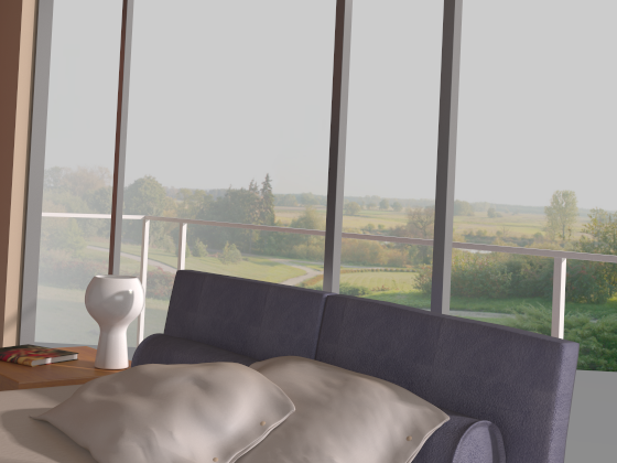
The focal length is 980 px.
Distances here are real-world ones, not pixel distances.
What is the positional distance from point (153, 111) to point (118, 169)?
706 inches

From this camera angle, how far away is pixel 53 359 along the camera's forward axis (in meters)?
3.73

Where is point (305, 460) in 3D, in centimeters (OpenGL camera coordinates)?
(-1, -51, -222)

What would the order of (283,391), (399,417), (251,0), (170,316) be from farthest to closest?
(251,0)
(170,316)
(283,391)
(399,417)

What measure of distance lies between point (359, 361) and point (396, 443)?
48 centimetres

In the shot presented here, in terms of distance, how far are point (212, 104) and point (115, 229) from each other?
1783 cm

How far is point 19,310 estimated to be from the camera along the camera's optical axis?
5.60 m

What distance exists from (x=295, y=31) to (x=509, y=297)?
7.80 metres

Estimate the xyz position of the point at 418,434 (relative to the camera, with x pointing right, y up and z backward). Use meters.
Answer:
(0.25, -0.46, -2.24)

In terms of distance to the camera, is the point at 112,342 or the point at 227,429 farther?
the point at 112,342

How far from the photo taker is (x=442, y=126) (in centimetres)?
314

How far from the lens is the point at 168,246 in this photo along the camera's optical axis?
2250 centimetres

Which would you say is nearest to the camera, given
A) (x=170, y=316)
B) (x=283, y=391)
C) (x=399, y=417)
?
(x=399, y=417)

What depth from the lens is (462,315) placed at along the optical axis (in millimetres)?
22493

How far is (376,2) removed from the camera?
22284 mm

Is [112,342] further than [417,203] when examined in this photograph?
No

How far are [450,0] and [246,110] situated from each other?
767 inches

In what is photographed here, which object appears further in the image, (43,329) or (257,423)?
(43,329)

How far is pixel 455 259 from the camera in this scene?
22.4m

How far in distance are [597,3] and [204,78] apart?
920 centimetres

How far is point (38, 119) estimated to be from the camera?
18.3ft

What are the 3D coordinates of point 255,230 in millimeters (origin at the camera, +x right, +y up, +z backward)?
(-1228, 18, -22466)

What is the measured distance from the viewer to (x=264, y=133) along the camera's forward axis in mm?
22396
